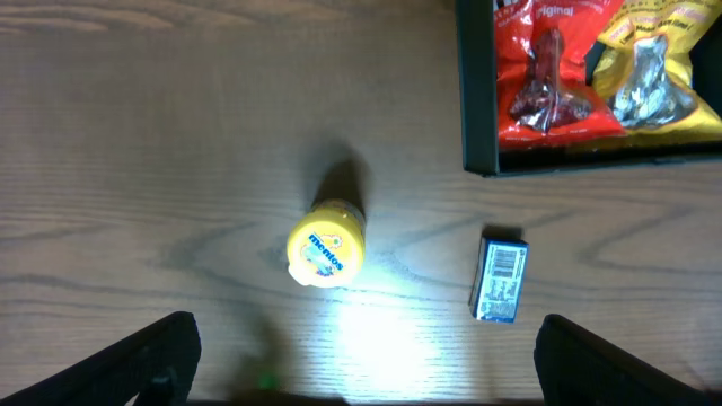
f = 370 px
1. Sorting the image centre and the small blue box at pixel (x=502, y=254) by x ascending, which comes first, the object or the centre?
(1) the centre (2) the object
(1)
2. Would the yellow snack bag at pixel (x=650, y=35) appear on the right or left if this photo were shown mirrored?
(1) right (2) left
(2)
